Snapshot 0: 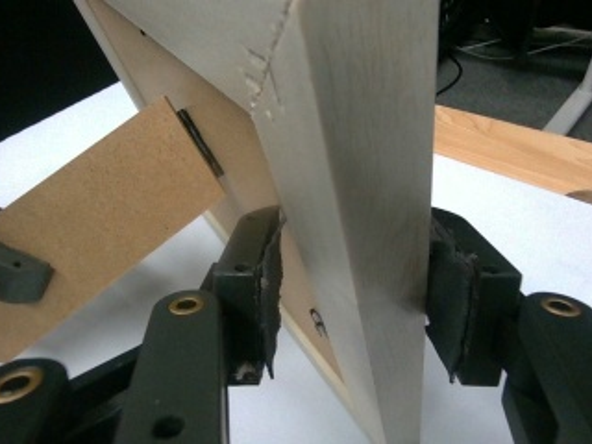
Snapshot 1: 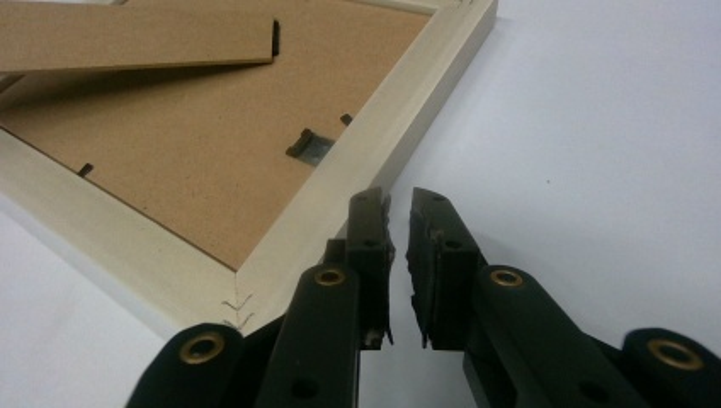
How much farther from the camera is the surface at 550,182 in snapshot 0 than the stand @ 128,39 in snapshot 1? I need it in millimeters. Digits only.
138

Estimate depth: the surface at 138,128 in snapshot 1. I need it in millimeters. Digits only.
172

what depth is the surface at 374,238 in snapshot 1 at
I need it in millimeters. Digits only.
78

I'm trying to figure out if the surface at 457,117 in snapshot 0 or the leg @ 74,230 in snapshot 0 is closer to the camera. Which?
leg @ 74,230 in snapshot 0

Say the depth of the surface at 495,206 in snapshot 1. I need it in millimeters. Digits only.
141

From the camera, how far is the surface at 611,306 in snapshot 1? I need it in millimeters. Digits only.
117

